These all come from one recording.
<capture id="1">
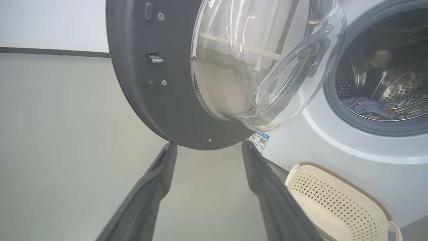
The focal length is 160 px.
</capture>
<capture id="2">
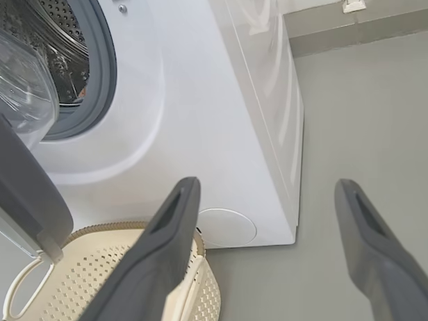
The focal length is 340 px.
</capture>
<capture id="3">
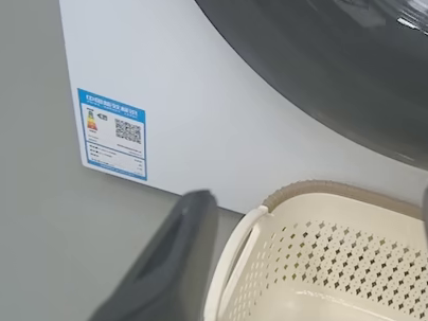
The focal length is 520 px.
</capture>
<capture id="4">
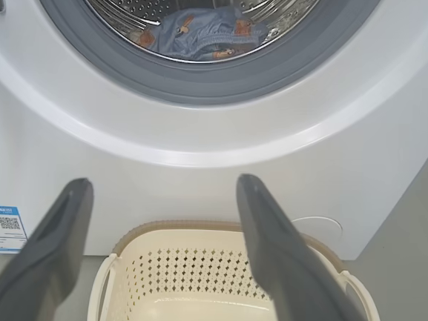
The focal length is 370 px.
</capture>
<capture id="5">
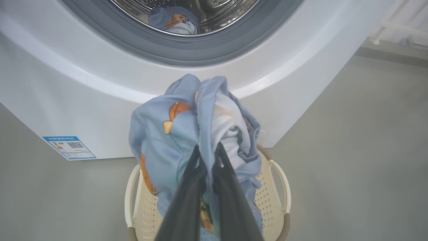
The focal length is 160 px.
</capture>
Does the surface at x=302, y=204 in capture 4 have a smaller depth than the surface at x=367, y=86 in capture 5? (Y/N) Y
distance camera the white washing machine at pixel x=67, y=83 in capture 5 23.0 centimeters
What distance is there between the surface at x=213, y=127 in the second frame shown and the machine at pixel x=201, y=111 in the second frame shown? 2.5 centimeters
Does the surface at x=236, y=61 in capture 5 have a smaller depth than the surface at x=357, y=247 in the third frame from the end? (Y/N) Y
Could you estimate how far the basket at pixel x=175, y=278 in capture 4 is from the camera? 53.0 centimeters
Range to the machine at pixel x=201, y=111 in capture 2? 40.4 centimeters
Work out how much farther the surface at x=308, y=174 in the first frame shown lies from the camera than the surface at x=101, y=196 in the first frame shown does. 7.8 centimeters
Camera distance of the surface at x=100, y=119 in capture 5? 30.1 centimeters
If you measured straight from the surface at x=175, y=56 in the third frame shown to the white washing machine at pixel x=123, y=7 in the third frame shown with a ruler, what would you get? 5.5 centimeters
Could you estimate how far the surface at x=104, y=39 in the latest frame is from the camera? 21.3 centimeters
